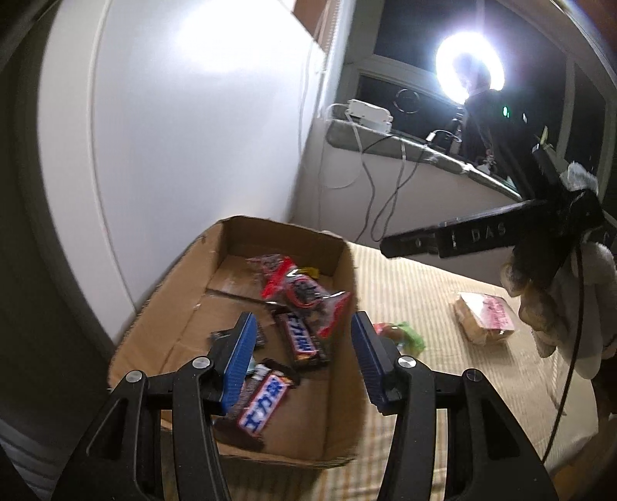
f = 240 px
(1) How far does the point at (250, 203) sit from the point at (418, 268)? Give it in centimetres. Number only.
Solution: 31.4
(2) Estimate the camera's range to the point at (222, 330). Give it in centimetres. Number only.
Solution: 21.4
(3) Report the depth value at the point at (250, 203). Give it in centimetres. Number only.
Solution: 38.1
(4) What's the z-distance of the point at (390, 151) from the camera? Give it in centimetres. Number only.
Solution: 58.0
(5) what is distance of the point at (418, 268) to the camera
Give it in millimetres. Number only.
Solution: 387
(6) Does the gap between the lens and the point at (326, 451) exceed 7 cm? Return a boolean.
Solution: True
